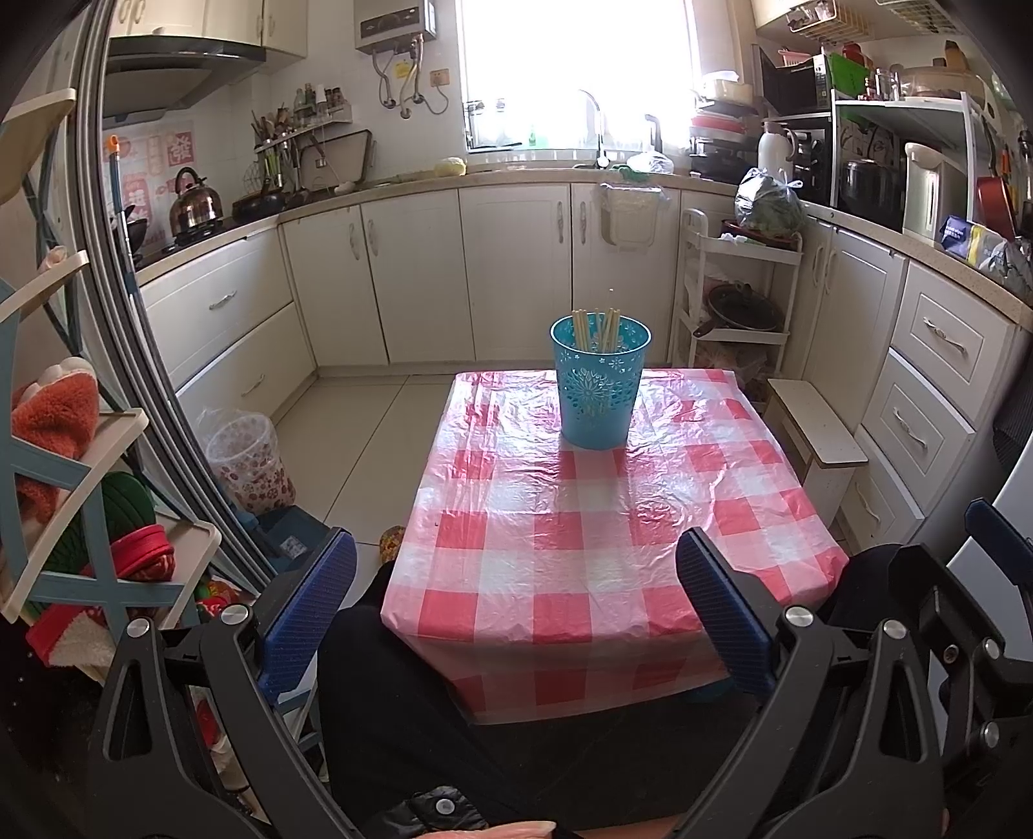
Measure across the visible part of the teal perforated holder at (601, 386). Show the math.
Physical size ≈ 10.7 cm
Edge pixels: (557, 383), (638, 383)
Size in pixels = 638 - 557 = 81 px
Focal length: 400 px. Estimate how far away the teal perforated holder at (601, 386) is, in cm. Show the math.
Distance from the camera = focal length * physical size / size in pixels = 400 * 10.7 / 81 = 52.8 cm
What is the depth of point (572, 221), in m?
1.19
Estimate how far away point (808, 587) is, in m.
0.31
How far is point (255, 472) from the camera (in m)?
0.90
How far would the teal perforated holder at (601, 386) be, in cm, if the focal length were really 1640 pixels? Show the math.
Distance from the camera = focal length * physical size / size in pixels = 1640 * 10.7 / 81 = 216.6 cm
